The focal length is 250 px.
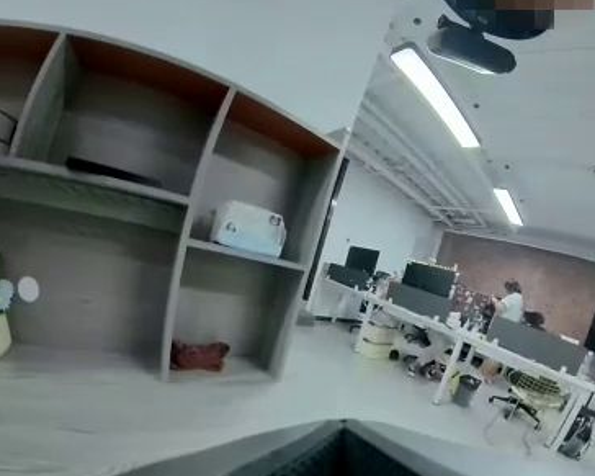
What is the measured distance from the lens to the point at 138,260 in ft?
1.553

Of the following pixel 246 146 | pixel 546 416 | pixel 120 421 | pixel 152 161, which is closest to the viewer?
pixel 120 421

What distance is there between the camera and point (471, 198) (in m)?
3.583

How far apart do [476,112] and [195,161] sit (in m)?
2.620

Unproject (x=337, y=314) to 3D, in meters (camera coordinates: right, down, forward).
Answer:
(0.627, 1.213, 3.741)

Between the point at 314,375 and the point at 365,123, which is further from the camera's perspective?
the point at 365,123

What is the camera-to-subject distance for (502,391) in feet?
6.778

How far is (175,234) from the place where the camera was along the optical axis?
0.506 meters

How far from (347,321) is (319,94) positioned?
147.98 inches

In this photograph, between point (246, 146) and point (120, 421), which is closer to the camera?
point (120, 421)

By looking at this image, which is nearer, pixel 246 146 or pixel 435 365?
pixel 246 146

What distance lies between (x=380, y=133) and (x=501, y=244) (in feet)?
10.542

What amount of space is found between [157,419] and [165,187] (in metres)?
0.418

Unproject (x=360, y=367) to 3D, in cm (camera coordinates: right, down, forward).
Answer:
(62.5, 130.0, 219.6)

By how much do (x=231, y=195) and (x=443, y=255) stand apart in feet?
16.962

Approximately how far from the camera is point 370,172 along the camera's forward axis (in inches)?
153.98

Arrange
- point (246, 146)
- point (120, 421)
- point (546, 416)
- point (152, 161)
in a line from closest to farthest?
point (120, 421) → point (152, 161) → point (246, 146) → point (546, 416)

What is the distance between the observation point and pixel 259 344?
1.979 feet

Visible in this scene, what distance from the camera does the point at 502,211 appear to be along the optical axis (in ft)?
11.128

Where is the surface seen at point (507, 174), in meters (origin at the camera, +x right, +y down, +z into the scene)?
(2.595, -0.991, 2.555)

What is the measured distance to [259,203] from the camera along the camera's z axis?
0.589 meters

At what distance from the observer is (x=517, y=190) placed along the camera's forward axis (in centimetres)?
272.6

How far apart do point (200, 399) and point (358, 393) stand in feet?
5.705
